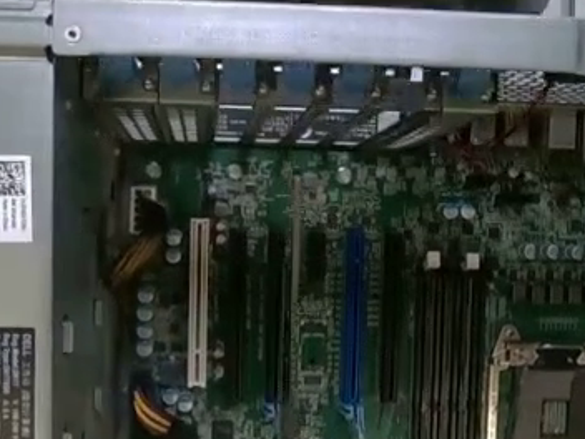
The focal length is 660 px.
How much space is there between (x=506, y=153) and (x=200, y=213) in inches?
6.54

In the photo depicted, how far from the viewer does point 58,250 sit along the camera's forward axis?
0.647ft

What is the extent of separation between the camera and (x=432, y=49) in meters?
0.202

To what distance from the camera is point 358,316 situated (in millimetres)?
344

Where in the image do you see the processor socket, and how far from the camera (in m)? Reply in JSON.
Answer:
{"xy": [554, 426], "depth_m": 0.364}

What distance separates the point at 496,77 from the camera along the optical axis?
9.55 inches

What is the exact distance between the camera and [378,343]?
352 millimetres

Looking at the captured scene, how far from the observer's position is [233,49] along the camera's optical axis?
0.632ft

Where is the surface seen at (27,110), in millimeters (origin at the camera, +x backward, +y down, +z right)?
(-188, -32, -78)

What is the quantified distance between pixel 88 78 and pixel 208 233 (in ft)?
0.389

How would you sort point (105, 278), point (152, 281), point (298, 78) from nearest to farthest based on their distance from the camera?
point (298, 78) → point (105, 278) → point (152, 281)

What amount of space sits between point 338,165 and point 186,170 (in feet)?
0.262

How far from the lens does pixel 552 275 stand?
1.202ft

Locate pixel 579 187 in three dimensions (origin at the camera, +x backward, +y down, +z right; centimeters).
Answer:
(-37.0, -1.7, 15.5)

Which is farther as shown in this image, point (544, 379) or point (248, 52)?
point (544, 379)

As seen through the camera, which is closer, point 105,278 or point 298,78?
point 298,78

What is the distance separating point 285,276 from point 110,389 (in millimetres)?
106

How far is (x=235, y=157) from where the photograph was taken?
0.345 m
